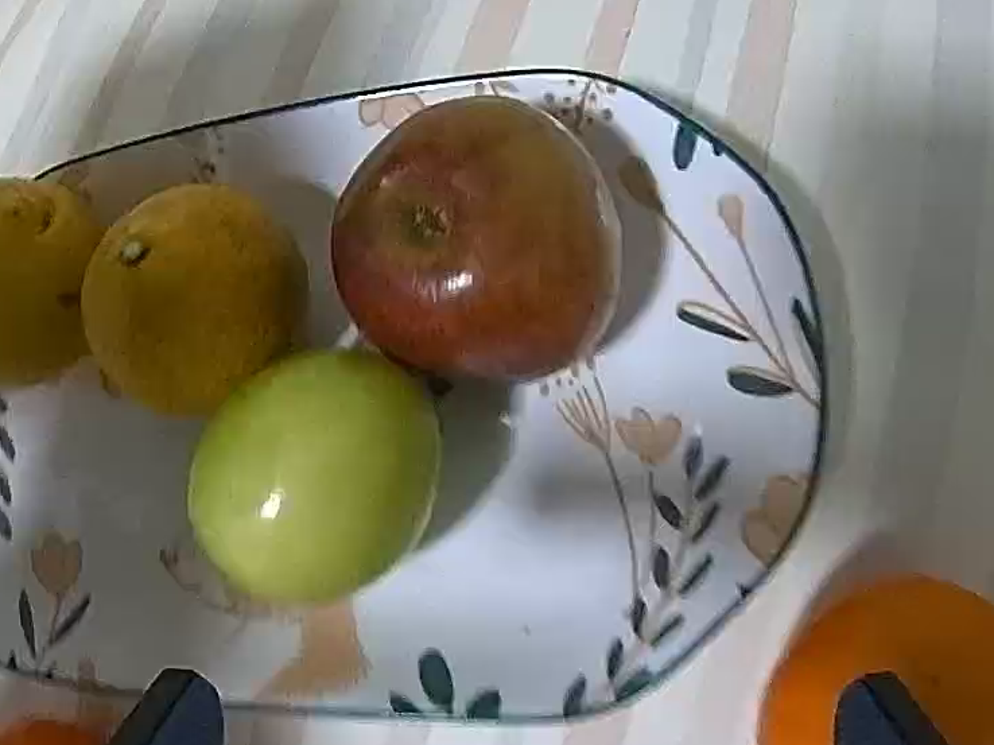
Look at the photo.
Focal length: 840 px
<question>How wide does the hand have to open to take the dark red apple near <474, 244>? (in cm) A rough figure will do.</question>
<answer>roughly 6 centimeters</answer>
<question>Estimate depth: the green apple near <310, 488>. (in cm) A rough figure will do.</question>
<answer>roughly 16 centimeters</answer>
<question>Who is nearer to the camera, the oval leaf-patterned plate near <616, 500> or the dark red apple near <474, 244>?</question>
<answer>the dark red apple</answer>
